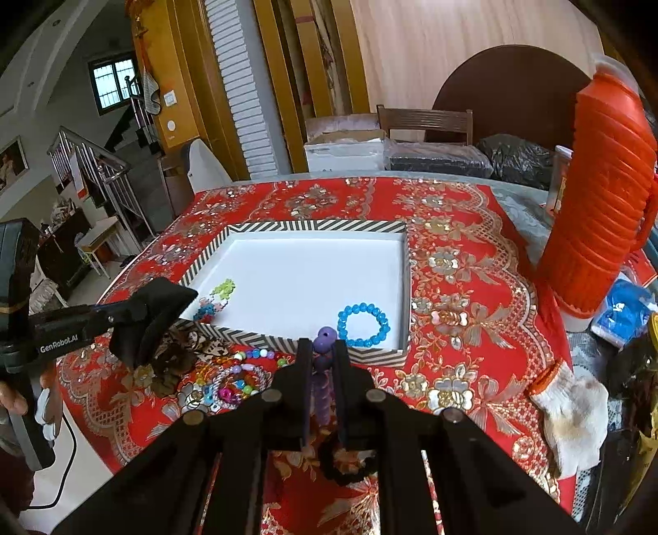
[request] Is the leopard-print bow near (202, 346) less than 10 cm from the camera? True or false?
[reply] False.
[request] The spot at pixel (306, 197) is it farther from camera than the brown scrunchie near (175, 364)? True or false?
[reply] True.
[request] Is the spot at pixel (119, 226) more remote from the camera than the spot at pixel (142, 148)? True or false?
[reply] False.
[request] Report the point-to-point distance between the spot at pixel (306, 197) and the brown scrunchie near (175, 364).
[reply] Around 46.4 cm.
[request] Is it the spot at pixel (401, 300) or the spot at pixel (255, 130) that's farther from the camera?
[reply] The spot at pixel (255, 130).
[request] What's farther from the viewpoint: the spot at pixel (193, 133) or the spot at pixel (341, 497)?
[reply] The spot at pixel (193, 133).
